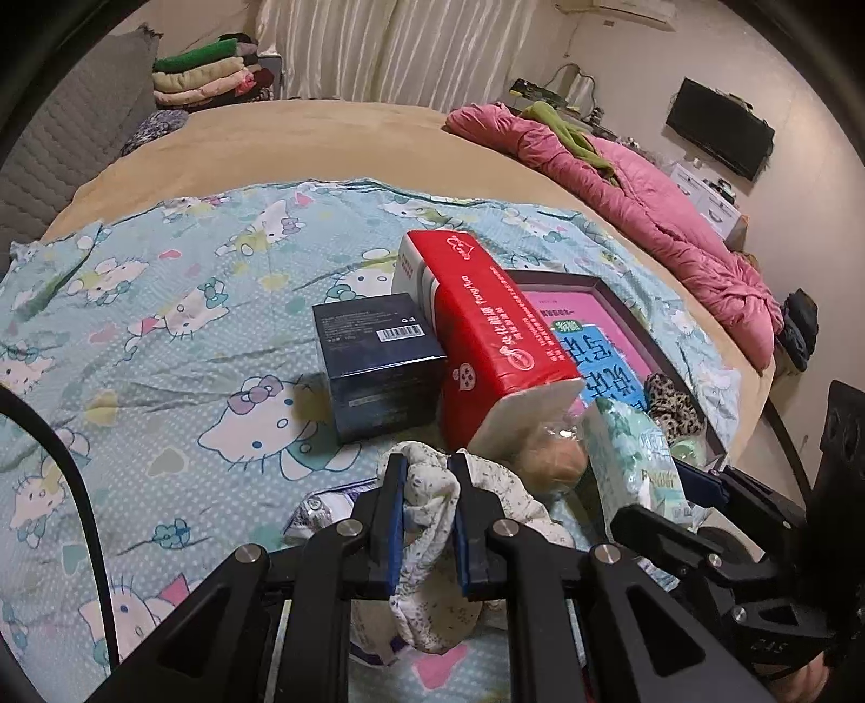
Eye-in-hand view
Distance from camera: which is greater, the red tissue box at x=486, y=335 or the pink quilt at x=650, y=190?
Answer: The pink quilt sits farther back.
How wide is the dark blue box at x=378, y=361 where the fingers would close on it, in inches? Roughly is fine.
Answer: It measures about 3 inches.
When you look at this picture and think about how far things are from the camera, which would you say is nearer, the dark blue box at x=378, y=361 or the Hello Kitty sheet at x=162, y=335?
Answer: It looks like the dark blue box is nearer.
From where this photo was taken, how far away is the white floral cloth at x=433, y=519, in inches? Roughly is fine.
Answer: Roughly 4 inches from the viewpoint.
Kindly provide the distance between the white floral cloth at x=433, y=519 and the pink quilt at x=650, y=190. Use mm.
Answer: Just about 1181 millimeters.
